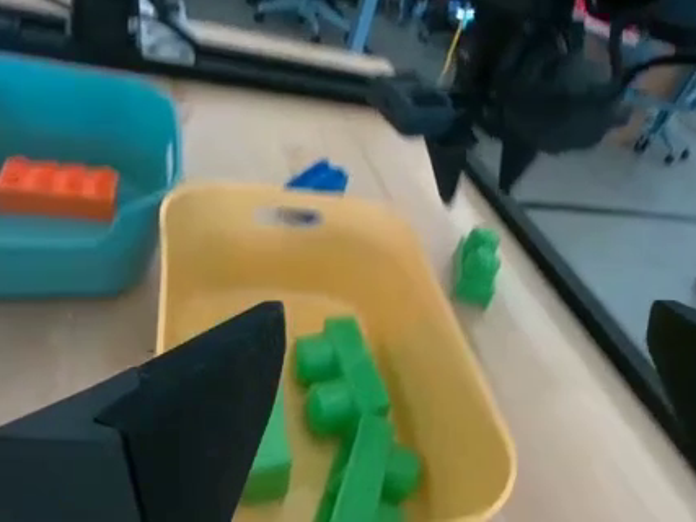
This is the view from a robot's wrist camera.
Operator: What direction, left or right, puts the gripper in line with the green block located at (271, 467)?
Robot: left
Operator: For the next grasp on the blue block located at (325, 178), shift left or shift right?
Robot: left
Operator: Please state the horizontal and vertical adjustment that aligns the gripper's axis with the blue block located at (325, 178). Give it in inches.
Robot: left 3.5 / down 2.4
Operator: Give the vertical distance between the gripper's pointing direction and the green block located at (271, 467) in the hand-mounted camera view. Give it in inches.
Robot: down 4.7
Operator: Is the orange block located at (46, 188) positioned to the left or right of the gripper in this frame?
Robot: left
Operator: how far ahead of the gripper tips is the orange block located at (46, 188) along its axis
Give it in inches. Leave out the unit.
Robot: 8.2
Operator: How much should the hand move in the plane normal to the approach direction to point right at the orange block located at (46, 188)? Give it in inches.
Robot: left 9.3 / down 1.3
